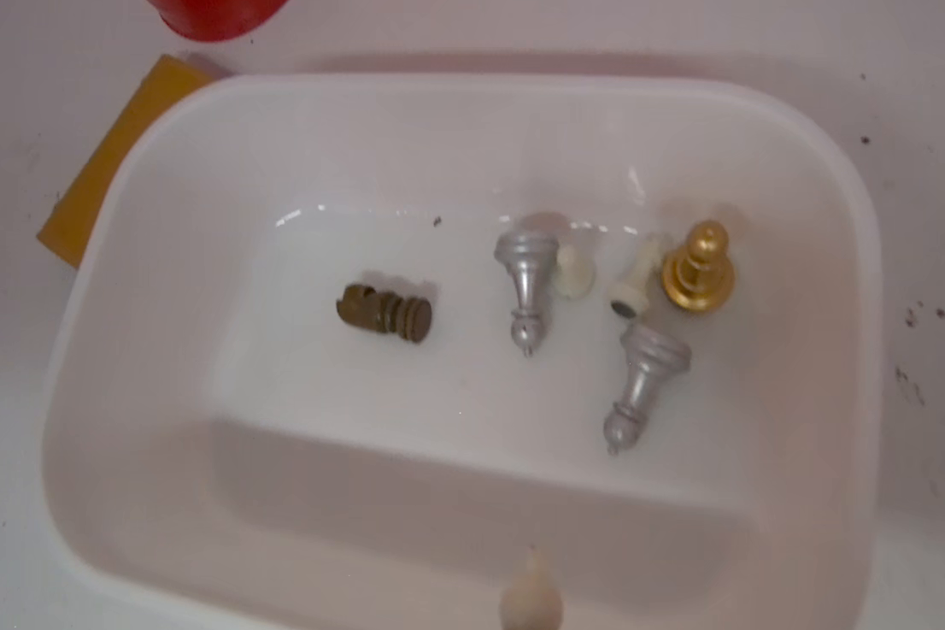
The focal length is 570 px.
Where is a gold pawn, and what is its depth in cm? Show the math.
Pixel: (696, 273)
Endpoints: (690, 230), (704, 312)
Apparent size = √((704 - 690)² + (312 - 230)²) = 83 px
Real size ≈ 2.8 cm
Depth = focal length · real size / apparent size = 570 · 2.8 / 83 = 19.2 cm
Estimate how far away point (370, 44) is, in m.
0.285
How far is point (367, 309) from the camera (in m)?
0.233
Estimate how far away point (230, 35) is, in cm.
30.5
